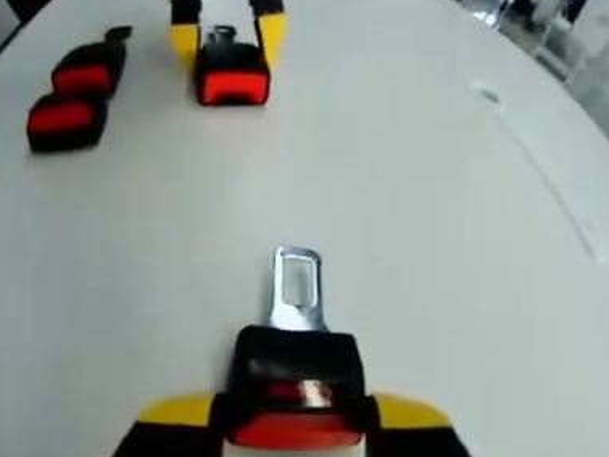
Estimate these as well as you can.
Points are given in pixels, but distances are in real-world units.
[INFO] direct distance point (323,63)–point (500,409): 322 millimetres.
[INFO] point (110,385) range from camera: 114 millimetres.
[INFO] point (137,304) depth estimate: 138 millimetres.
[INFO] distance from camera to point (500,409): 148 millimetres.
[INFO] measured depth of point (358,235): 191 millimetres.
